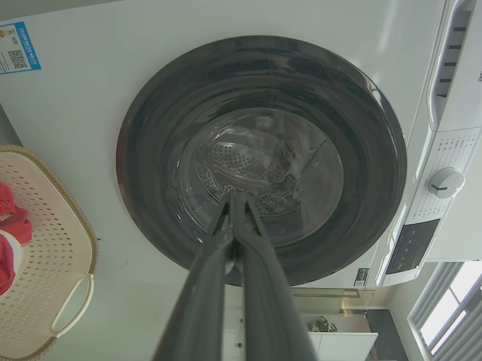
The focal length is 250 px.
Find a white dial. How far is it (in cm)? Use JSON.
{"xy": [447, 181], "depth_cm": 41.5}
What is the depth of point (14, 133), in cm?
45.0
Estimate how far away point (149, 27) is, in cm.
34.2
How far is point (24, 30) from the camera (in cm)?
35.3
